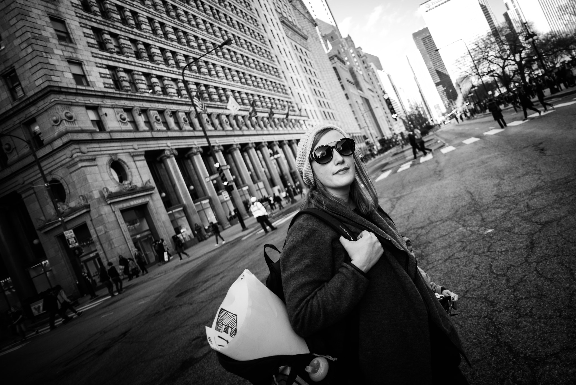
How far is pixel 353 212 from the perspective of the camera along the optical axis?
186 centimetres

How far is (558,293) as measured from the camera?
111 inches

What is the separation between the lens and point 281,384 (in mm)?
1601

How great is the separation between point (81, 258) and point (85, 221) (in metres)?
2.95

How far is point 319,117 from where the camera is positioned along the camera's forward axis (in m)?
77.9

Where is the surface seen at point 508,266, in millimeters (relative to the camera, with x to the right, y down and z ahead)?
(2446, 816, 3551)

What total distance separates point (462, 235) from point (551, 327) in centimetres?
257

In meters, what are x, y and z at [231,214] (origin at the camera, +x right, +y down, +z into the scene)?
(-6.27, 2.40, 35.50)

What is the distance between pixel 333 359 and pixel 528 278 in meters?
2.66

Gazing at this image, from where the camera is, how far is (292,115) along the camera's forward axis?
62625 millimetres

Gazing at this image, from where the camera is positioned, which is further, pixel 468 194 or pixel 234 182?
pixel 234 182

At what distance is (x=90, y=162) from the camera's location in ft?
75.4

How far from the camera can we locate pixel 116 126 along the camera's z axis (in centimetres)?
2595

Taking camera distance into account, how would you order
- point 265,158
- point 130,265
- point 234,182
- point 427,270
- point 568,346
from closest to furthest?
point 568,346
point 427,270
point 130,265
point 234,182
point 265,158

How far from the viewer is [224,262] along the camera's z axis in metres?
11.4

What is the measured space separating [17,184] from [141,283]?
17.5 meters

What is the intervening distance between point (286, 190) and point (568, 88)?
28055 millimetres

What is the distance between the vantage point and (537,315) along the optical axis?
8.79ft

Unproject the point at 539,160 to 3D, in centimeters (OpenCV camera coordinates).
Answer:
(578, -73, 737)

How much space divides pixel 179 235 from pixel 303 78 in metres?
60.2

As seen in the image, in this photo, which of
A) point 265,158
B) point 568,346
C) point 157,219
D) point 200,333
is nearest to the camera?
point 568,346

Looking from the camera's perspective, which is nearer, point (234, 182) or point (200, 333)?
point (200, 333)

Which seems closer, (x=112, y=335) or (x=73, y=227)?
(x=112, y=335)
